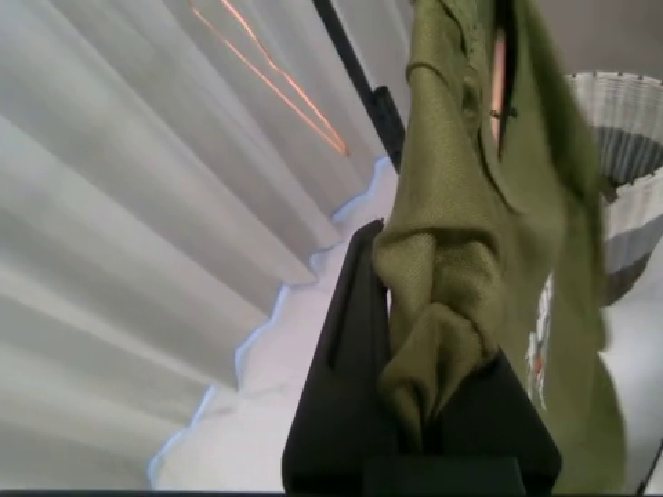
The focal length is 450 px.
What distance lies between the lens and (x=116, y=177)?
40.21 inches

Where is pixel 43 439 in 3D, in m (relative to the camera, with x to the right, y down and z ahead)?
(-0.700, 0.466, 1.112)

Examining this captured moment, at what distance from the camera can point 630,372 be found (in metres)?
0.956

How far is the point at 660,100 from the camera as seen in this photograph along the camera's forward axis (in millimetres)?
812

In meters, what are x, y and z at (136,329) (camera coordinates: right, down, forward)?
(-0.497, 0.206, 1.161)

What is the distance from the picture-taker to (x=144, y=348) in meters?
1.198

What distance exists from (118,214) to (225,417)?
0.688 meters

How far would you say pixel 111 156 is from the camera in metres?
0.996

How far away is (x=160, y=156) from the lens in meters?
1.067

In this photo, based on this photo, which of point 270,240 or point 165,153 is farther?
point 270,240

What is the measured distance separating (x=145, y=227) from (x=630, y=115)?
1.103m

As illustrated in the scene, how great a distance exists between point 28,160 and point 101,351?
0.494 metres

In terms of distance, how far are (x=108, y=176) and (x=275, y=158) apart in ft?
1.408

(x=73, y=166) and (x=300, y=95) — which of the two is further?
(x=300, y=95)

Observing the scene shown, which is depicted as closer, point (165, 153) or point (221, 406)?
point (165, 153)

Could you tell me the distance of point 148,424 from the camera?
1.307 metres

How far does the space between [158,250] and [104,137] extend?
30.5 cm

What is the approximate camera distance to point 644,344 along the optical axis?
0.974m

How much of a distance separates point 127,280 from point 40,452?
45.6 centimetres

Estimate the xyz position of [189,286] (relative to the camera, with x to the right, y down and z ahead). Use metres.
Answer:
(-0.390, 0.106, 1.257)

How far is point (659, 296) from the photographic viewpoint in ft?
3.322

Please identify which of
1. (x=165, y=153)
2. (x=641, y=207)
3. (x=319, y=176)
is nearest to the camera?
(x=641, y=207)

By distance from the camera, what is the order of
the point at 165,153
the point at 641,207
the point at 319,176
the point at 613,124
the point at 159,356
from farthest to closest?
the point at 319,176
the point at 159,356
the point at 165,153
the point at 613,124
the point at 641,207
